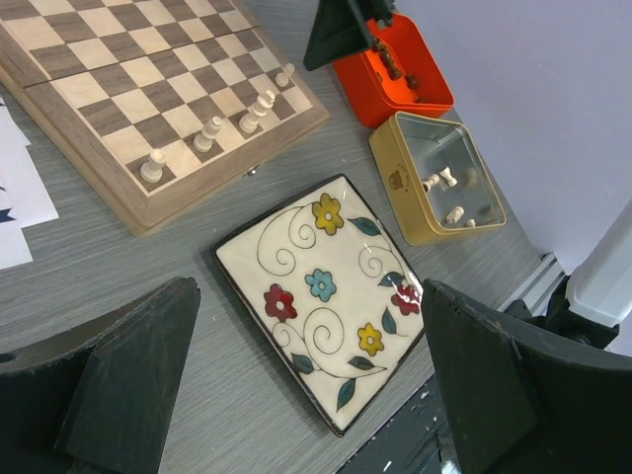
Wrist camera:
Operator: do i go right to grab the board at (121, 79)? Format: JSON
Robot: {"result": false}
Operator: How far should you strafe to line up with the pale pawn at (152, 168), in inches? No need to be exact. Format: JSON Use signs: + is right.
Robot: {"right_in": -5}
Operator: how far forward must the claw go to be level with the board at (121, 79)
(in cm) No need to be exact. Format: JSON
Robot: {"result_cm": 25}
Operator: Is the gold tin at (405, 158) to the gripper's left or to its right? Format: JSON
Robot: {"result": "right"}
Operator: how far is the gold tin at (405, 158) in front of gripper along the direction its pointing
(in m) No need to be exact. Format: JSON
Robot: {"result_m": 0.33}
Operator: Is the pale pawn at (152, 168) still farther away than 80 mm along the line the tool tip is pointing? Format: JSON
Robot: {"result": true}
